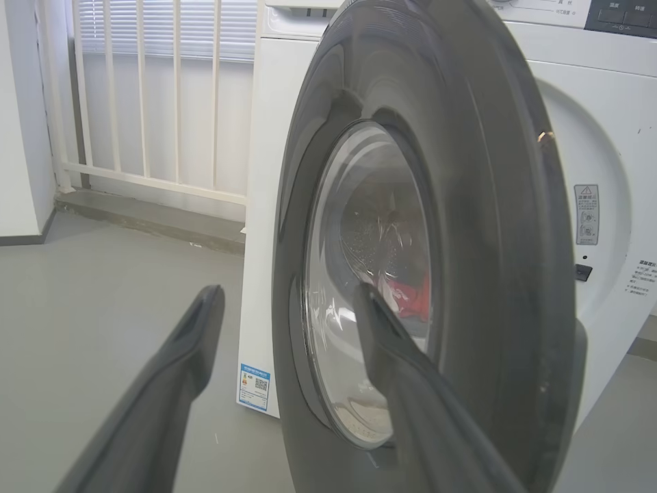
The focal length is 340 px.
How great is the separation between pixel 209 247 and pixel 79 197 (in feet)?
2.951

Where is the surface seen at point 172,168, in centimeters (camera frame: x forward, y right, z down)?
(157.4, -76.1, -38.4)

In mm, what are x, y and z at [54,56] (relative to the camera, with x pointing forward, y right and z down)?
(1432, -1288, -907)

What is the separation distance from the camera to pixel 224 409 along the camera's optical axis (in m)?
0.717

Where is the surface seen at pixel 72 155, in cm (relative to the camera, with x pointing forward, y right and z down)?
(167.0, -138.8, -50.4)

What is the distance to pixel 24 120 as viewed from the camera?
121.9cm

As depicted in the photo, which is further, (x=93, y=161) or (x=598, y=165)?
(x=93, y=161)

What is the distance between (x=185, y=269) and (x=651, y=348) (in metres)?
1.751

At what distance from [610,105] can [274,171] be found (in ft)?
1.399

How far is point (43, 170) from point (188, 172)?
2.262 feet

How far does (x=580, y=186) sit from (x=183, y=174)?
1544mm

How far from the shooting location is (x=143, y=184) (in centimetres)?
160.7

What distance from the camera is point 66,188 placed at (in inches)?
68.77

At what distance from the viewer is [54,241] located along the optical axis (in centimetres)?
137.5

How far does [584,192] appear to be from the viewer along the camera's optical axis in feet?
1.536

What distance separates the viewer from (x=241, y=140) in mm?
1464

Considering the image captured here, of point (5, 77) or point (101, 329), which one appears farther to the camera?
point (5, 77)

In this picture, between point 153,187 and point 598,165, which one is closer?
point 598,165

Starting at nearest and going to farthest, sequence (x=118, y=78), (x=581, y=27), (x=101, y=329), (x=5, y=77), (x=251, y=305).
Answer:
(x=581, y=27), (x=251, y=305), (x=101, y=329), (x=5, y=77), (x=118, y=78)

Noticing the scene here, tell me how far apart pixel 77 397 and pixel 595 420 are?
50.59 inches

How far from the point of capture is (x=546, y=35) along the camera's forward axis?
1.366 ft

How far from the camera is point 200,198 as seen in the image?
5.467 ft

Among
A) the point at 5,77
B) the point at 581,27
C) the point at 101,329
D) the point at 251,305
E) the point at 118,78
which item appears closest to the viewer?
the point at 581,27
